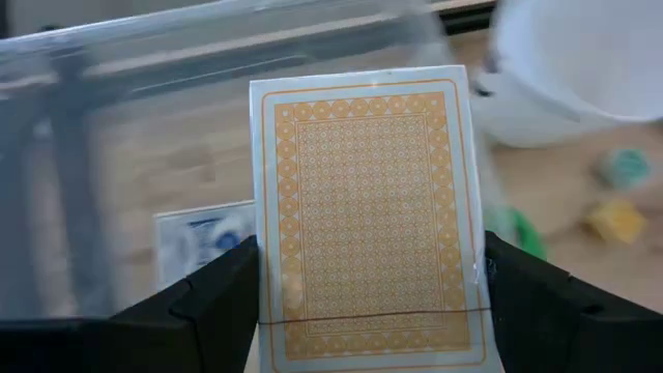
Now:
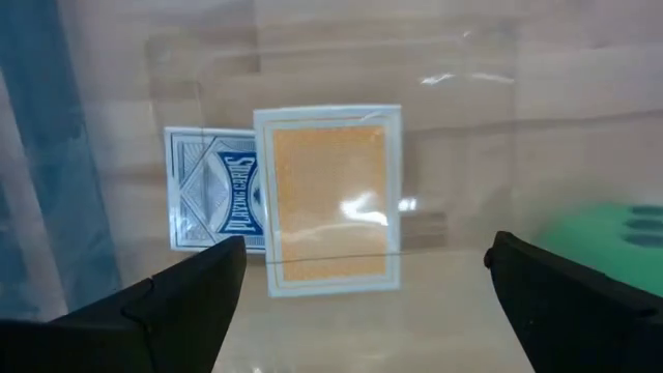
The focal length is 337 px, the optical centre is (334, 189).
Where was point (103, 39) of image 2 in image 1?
[117, 171]
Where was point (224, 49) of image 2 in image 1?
[191, 165]
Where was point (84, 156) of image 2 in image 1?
[99, 244]
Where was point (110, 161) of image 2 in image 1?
[117, 244]
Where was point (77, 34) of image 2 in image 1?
[102, 170]
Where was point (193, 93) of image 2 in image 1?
[172, 193]
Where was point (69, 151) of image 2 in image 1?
[90, 242]
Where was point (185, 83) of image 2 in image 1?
[168, 187]
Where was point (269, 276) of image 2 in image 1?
hidden
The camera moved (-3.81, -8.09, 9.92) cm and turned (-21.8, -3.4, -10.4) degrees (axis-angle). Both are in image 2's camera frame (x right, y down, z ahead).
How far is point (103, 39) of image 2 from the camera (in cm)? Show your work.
Same point in image 1: (117, 171)
Lens distortion: small
Corrected for the turn = (117, 171) rotated by (21.8, 3.4, 10.4) degrees = (140, -6)
Parallax in y = -6 - 39 = -45 px
Pixels from centre = -6 - 189 = -195 px
Depth = (focal length * move down - pixels from centre * move ahead) / parallax = (337 * (-8.09) - (-195) * 9.92) / (-45) = (-2726.33 - (-1934.4)) / (-45) = -791.93 / (-45) = 17.6 cm
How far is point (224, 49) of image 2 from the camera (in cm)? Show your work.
Same point in image 1: (191, 165)
Lens distortion: small
Corrected for the turn = (191, 165) rotated by (21.8, 3.4, 10.4) degrees = (218, 1)
Parallax in y = 1 - 49 = -48 px
Pixels from centre = 1 - 189 = -188 px
Depth = (focal length * move down - pixels from centre * move ahead) / parallax = (337 * (-8.09) - (-188) * 9.92) / (-48) = (-2726.33 - (-1864.96)) / (-48) = -861.37 / (-48) = 17.9 cm
